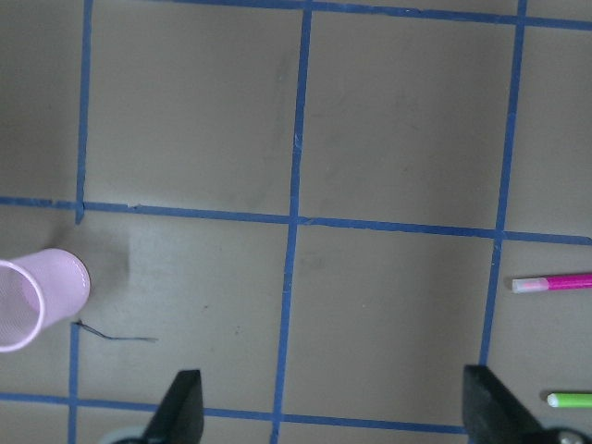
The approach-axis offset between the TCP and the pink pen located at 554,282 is 12.9in.
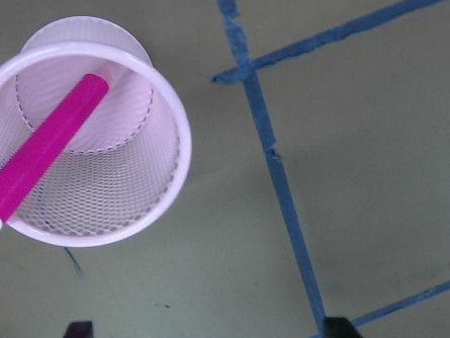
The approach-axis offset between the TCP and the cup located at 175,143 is 2.2in.
